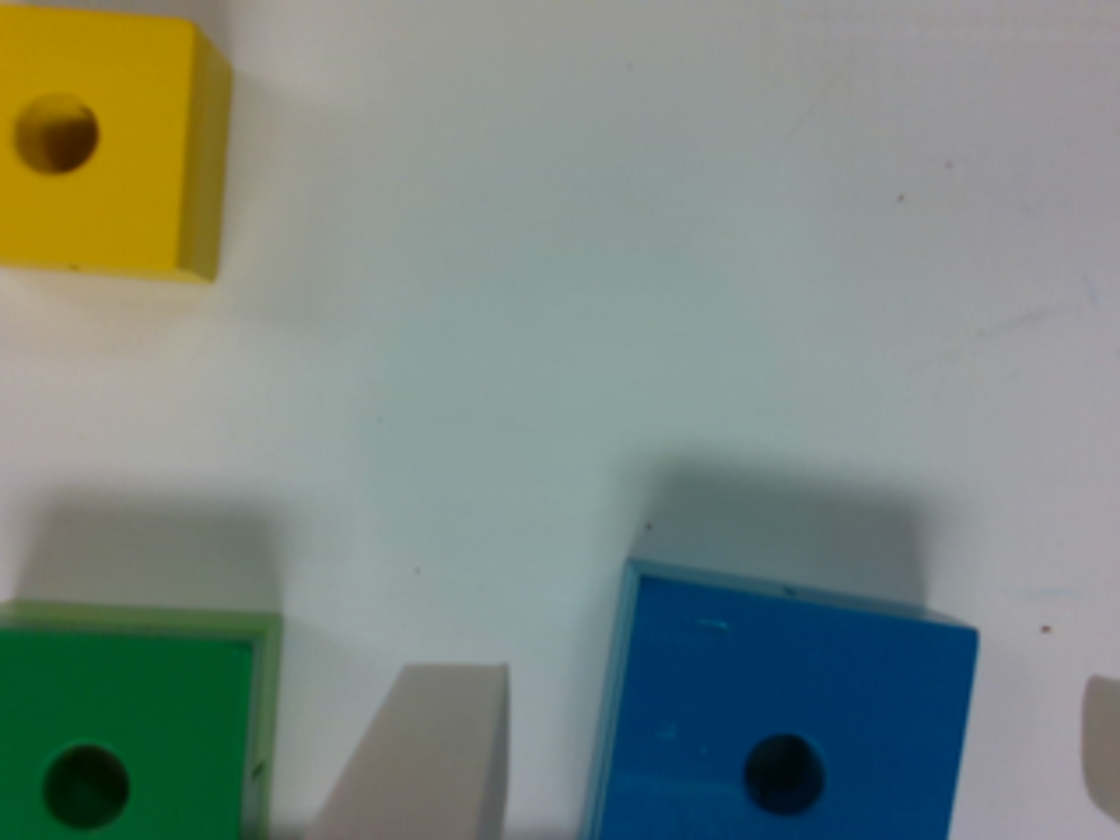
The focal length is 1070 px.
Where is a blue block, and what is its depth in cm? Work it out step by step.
Position in the image: (771, 712)
Edge pixels: (608, 699), (961, 754)
Apparent size = sqrt((961 - 608)**2 + (754 - 699)**2) = 357 px
Physical size ~ 7.1 cm
Distance from the camera = focal length * physical size / apparent size = 1070 * 7.1 / 357 = 21.3 cm
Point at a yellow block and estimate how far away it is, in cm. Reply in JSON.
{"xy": [113, 99], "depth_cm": 21.2}
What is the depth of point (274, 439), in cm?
24.1
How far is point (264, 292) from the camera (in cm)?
24.1
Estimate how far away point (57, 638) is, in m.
0.21
